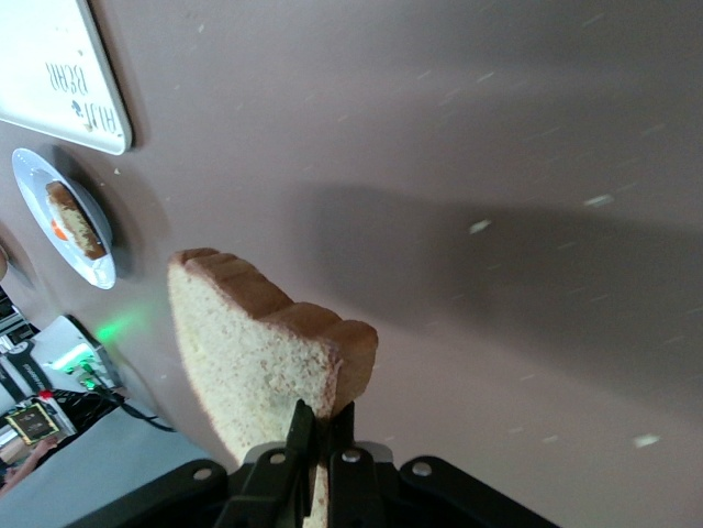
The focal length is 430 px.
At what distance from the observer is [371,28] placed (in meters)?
0.234

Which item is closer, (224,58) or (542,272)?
(542,272)

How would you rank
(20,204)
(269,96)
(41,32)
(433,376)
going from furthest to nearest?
(20,204), (41,32), (433,376), (269,96)

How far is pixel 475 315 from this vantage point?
295 millimetres

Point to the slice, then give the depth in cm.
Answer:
[265, 347], 15.8 cm

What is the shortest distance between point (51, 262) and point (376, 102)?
0.876 meters

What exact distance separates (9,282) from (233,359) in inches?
56.27

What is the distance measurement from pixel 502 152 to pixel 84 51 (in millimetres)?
404

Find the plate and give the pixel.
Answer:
[31,176]

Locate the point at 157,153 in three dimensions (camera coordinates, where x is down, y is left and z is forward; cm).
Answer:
(-11.2, 19.7, 42.3)

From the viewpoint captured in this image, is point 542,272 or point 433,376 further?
point 433,376

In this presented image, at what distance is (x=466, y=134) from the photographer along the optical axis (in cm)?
23.4

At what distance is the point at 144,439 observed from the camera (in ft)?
3.260

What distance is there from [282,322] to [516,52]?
166mm

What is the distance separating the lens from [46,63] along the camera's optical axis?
17.95 inches

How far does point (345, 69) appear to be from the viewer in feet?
0.841

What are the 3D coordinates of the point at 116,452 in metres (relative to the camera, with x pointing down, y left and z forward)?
(0.436, 0.553, 0.982)

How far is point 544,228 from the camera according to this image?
23.5 centimetres

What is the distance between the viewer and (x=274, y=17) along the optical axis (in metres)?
0.266
